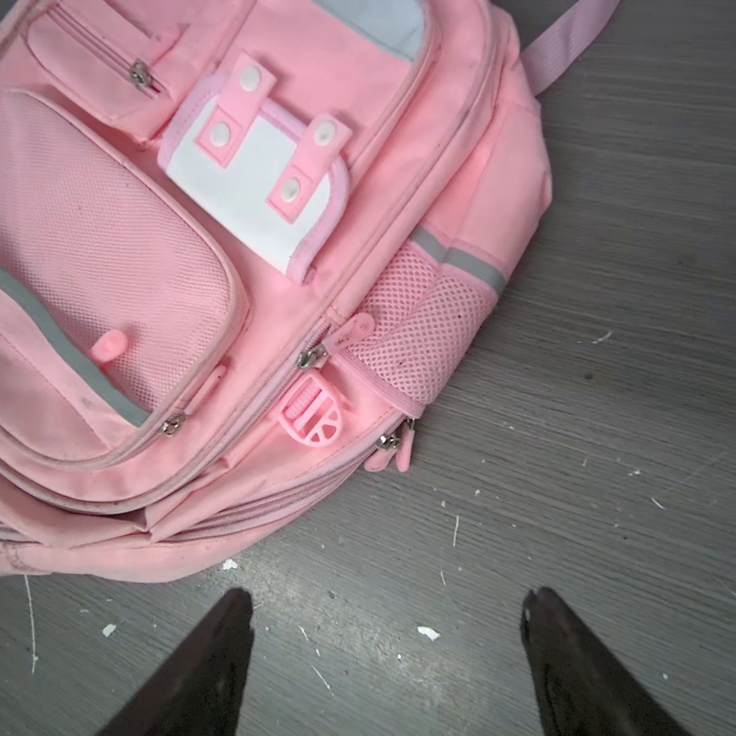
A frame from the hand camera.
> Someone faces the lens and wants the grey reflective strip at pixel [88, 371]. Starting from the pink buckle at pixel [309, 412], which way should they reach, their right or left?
right
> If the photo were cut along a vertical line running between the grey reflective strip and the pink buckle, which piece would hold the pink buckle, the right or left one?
right
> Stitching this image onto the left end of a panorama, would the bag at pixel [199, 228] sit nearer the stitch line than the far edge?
no
